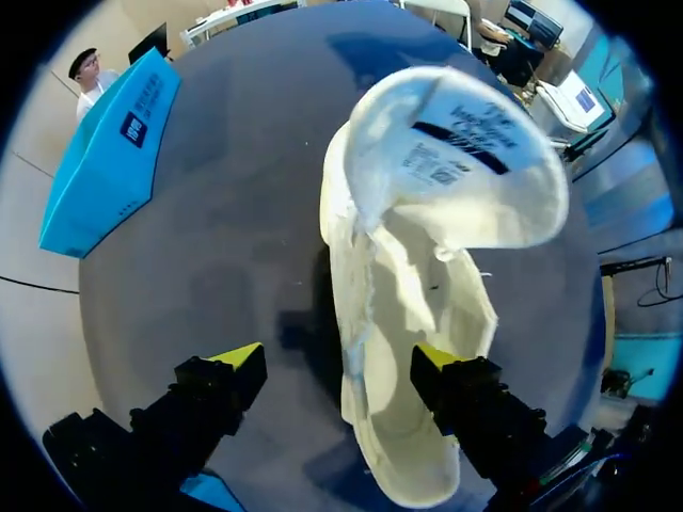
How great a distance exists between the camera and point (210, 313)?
203 millimetres

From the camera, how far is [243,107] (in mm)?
251

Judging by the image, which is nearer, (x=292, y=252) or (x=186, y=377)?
(x=186, y=377)

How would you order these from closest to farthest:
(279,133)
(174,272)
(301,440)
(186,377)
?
(186,377)
(301,440)
(174,272)
(279,133)

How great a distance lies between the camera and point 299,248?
208mm

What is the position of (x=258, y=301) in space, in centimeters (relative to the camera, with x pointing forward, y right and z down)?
(20.2, -7.6, 3.8)

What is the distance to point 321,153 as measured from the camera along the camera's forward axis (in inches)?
8.85

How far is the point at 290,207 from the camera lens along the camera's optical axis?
21.6cm

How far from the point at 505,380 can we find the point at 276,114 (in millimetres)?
419

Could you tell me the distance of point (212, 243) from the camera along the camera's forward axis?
21.6 centimetres

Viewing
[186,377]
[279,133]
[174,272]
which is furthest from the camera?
[279,133]

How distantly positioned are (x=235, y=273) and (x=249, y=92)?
0.283 meters

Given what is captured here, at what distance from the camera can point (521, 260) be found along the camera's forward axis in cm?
19.0

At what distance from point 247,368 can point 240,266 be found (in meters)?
0.142

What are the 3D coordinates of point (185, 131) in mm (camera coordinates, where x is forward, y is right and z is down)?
(255, -249, -209)

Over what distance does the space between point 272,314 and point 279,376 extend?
0.060 meters

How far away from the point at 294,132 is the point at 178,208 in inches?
6.81

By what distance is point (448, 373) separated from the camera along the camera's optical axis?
0.070m

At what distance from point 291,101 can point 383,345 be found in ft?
1.018

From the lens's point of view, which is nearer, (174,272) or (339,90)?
(174,272)

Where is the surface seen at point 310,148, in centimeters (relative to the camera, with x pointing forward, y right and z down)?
(22.7, -3.3, -12.5)

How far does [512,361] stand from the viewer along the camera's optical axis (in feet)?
0.564

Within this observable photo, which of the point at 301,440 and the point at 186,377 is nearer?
the point at 186,377
